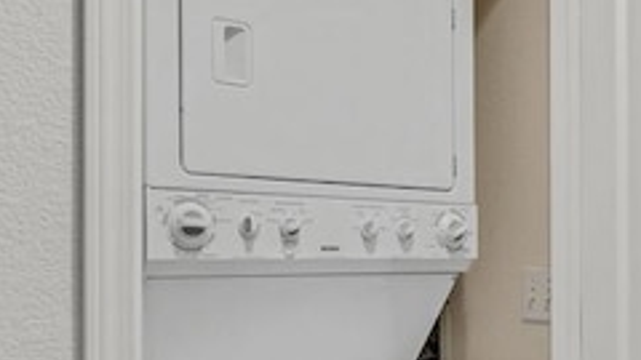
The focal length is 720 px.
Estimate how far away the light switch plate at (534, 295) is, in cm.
158.7
